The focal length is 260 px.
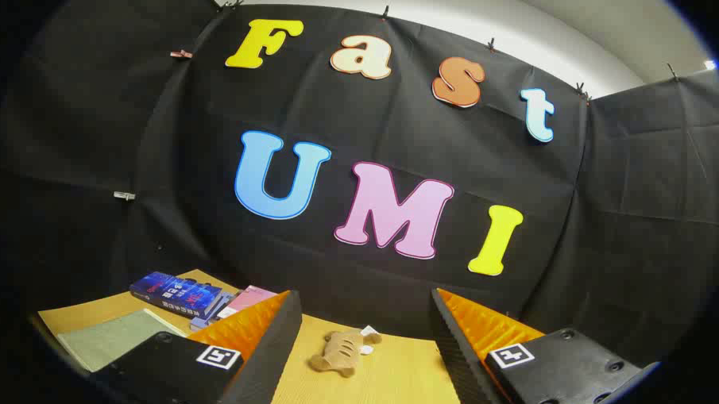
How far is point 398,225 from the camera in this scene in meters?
0.89

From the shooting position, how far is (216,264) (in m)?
0.97

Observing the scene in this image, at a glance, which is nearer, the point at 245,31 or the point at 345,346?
the point at 345,346

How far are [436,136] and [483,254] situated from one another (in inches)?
21.22

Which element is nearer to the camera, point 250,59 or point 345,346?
point 345,346

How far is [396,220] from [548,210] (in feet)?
2.18

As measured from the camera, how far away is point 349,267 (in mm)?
889

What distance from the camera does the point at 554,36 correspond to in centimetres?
95.7

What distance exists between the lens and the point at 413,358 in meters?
0.64

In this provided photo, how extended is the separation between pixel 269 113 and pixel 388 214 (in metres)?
0.64

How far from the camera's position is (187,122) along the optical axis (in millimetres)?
960

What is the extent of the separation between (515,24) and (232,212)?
1.88 meters

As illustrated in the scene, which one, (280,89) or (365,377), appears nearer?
(365,377)

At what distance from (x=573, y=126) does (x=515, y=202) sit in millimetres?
600

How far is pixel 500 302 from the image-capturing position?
88.1cm

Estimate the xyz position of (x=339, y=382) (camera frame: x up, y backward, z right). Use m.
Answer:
(-0.504, -0.481, -0.054)

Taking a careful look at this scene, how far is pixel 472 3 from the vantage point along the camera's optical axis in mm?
971

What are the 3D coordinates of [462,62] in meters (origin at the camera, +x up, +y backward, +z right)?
(0.694, -0.915, 0.446)

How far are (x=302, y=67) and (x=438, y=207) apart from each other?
841mm

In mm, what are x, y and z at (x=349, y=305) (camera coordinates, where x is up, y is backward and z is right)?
(-434, -887, -38)

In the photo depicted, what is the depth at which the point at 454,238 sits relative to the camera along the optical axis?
887 millimetres
